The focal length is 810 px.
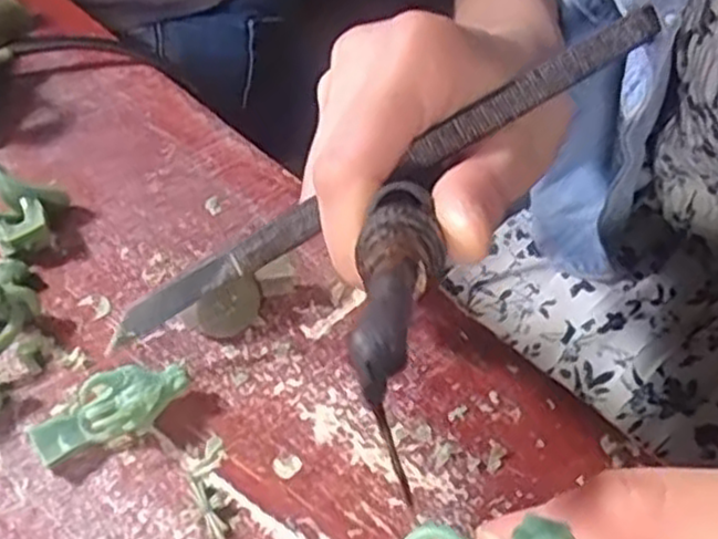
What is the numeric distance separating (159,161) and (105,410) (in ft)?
0.36

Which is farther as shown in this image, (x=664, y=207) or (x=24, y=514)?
(x=664, y=207)

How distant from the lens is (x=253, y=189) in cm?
27.0

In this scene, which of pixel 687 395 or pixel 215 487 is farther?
pixel 687 395

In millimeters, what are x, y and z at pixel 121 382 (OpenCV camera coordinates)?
(-59, 28, 200)

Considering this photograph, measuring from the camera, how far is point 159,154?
28.2 centimetres

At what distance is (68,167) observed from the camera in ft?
0.91

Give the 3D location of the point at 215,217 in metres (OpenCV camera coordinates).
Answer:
(-0.046, -0.017, 0.261)

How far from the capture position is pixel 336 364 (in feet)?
0.72

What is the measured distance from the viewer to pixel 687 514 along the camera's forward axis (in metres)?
0.13

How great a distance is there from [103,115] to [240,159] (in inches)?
2.27

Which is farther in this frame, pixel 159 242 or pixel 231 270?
pixel 159 242

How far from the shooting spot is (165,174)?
27.5 cm

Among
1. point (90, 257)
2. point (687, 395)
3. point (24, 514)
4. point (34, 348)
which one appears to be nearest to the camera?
point (24, 514)

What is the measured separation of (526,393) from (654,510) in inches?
3.34

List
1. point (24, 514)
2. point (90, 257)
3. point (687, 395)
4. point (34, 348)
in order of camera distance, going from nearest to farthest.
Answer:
point (24, 514) → point (34, 348) → point (90, 257) → point (687, 395)

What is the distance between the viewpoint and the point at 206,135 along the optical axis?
28.9 cm

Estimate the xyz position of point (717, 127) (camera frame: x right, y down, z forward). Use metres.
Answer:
(0.111, -0.044, 0.250)

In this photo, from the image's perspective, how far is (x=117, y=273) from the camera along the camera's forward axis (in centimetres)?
24.3

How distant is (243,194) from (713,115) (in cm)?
15.0

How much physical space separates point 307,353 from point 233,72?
0.48 metres

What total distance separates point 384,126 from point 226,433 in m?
0.09

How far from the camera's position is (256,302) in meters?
0.23
